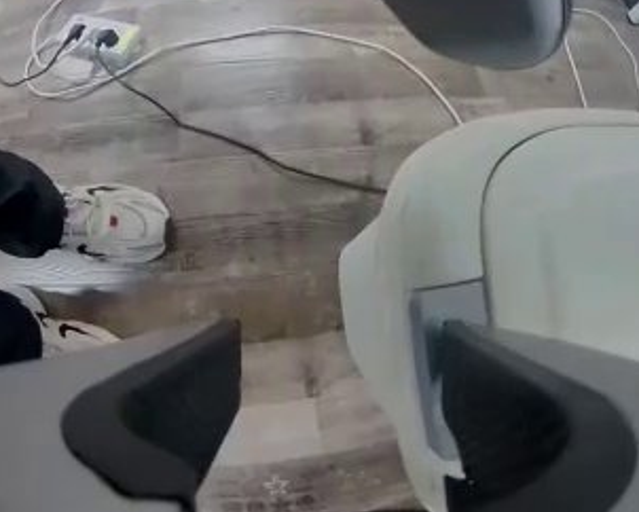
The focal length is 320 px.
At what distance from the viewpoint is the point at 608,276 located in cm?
11.7

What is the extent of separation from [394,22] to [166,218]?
62.5 cm

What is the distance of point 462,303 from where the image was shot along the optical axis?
121 millimetres

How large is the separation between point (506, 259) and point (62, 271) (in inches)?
24.77

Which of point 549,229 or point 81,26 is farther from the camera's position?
point 81,26

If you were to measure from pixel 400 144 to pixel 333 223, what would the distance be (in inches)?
7.65

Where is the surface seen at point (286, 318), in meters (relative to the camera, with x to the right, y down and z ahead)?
(-0.051, 0.098, 0.513)

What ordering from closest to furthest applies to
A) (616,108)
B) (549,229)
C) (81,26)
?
1. (549,229)
2. (81,26)
3. (616,108)

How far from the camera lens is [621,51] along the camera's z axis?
0.66 metres

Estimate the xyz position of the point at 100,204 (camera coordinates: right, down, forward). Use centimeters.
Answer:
(-32.9, -6.2, 43.2)

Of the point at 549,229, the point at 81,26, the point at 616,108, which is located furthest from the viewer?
the point at 616,108

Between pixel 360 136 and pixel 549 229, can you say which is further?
pixel 360 136

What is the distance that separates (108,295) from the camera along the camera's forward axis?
0.49m

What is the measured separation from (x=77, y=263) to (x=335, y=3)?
73.9cm

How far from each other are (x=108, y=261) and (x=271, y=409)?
347 mm

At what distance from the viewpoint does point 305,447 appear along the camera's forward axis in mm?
502

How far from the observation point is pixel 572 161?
0.12 meters

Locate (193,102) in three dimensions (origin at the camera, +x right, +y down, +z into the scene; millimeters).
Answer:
(-237, -271, 523)

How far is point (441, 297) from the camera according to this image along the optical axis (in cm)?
12.2

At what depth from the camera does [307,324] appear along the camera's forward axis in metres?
0.52

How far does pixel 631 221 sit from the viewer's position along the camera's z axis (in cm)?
12.5

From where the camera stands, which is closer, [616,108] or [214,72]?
[214,72]

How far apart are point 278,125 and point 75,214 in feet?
1.18
